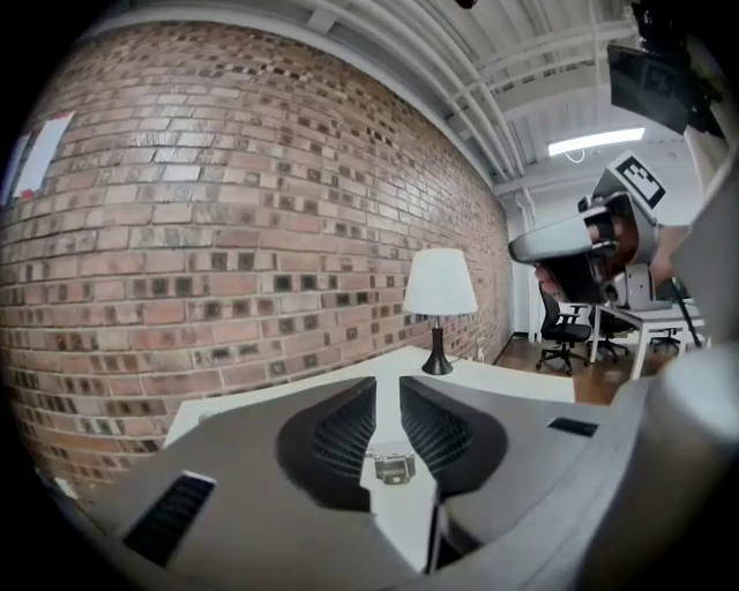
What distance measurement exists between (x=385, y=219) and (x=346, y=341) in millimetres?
487

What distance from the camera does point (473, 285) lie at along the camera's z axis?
1.25 meters

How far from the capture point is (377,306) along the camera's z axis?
0.64 m

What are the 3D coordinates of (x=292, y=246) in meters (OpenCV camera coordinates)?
(-0.238, -0.128, 0.452)

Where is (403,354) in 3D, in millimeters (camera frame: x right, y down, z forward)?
(96, 235, 625)

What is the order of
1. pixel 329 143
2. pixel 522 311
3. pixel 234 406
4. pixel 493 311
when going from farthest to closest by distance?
pixel 522 311
pixel 493 311
pixel 329 143
pixel 234 406

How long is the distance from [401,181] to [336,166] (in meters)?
0.34

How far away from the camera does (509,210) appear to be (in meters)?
2.34

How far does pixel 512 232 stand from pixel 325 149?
308.3 centimetres

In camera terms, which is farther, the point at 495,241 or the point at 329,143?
the point at 495,241

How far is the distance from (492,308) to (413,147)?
1598 mm

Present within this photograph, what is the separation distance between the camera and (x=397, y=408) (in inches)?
12.81

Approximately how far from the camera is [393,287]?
698 millimetres

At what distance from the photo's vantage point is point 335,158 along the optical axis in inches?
20.71

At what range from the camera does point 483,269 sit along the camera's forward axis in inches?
55.39

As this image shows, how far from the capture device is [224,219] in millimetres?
333

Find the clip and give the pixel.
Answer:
(394, 468)

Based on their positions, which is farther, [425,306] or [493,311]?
[493,311]
